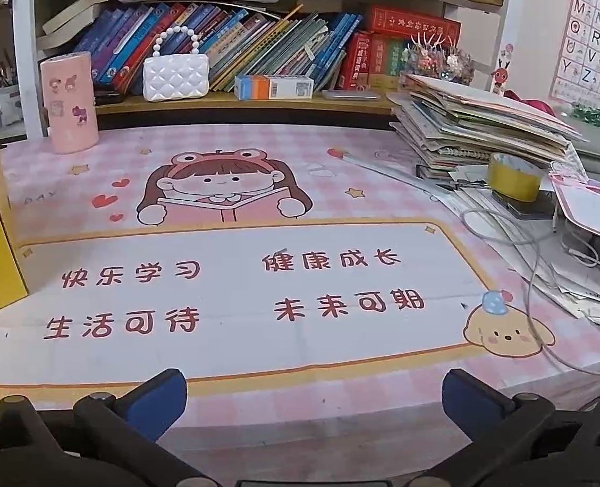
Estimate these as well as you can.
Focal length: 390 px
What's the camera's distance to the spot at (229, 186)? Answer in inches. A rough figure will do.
20 inches.
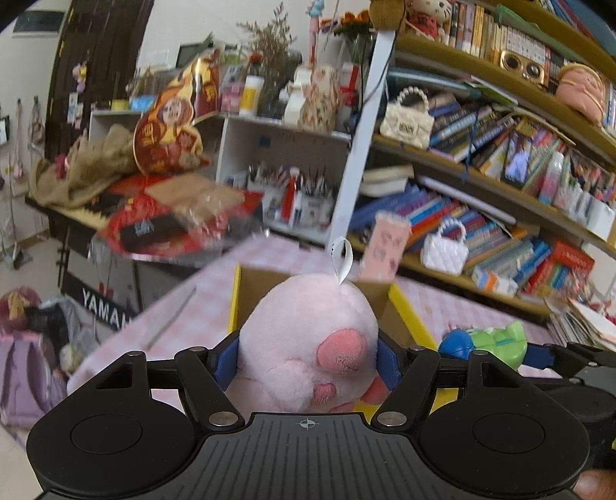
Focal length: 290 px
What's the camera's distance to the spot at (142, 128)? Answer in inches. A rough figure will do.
29 inches.
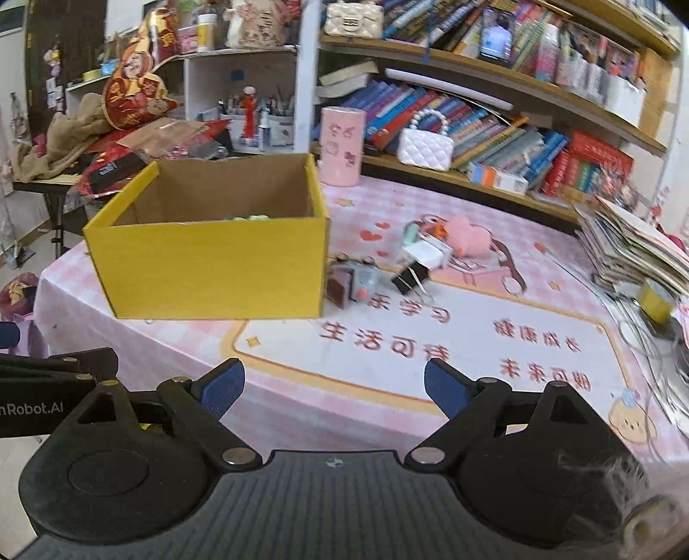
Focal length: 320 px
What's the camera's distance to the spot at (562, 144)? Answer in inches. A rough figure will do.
24 inches.
